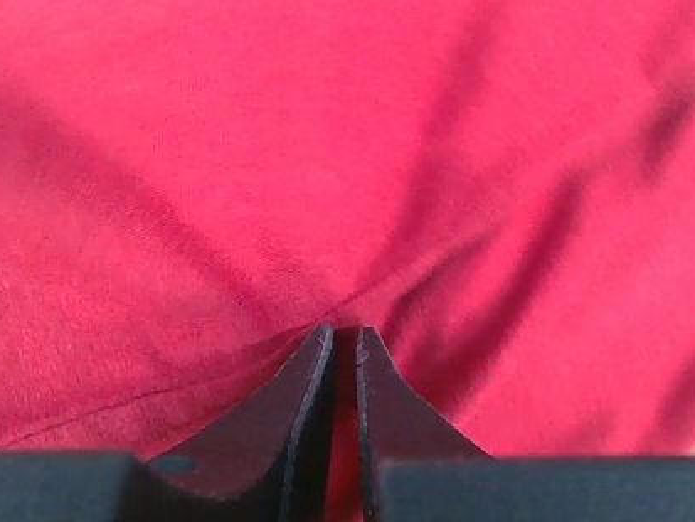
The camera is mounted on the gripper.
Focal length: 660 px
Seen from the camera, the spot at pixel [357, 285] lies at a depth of 15cm.
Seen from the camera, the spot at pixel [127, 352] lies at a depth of 14cm.
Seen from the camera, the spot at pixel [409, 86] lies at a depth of 14cm.
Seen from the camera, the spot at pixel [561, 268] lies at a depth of 16cm.
